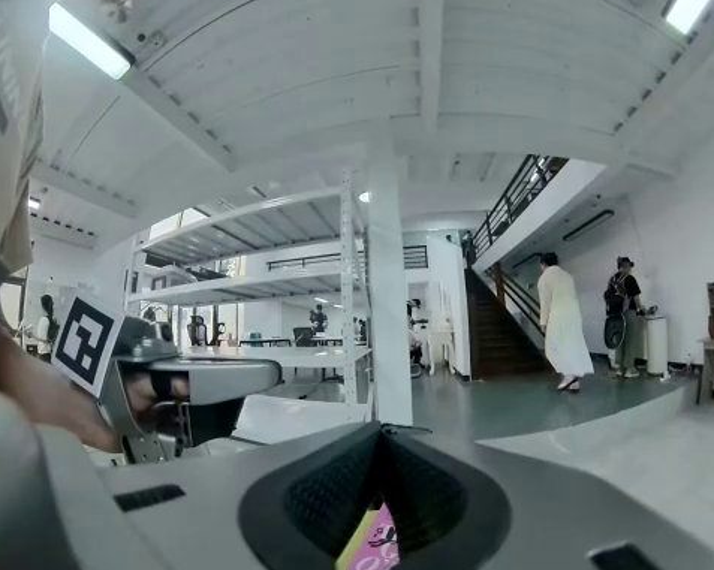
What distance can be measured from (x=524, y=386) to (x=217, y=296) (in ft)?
11.492

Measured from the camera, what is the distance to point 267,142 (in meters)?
1.999

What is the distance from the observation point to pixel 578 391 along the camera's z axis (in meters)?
1.667

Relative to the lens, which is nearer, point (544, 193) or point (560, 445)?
point (560, 445)

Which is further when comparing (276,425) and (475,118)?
(475,118)

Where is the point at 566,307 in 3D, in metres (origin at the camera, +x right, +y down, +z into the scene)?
(2.357, 0.207, 1.930)

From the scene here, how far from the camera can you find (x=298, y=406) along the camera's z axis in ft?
4.791

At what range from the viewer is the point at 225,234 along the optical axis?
154.7 cm

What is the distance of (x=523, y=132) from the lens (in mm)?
1525

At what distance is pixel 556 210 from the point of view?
2.530m

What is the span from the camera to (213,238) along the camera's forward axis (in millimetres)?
1600

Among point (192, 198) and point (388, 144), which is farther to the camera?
point (192, 198)

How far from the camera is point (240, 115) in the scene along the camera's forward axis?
5.365ft

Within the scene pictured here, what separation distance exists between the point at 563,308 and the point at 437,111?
7.963ft

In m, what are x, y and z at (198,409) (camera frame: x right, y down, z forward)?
(-0.153, 0.113, 0.174)

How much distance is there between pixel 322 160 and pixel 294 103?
548mm

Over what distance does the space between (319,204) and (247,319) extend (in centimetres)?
737.8

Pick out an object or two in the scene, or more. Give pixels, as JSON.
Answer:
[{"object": "pink book", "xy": [376, 548]}]
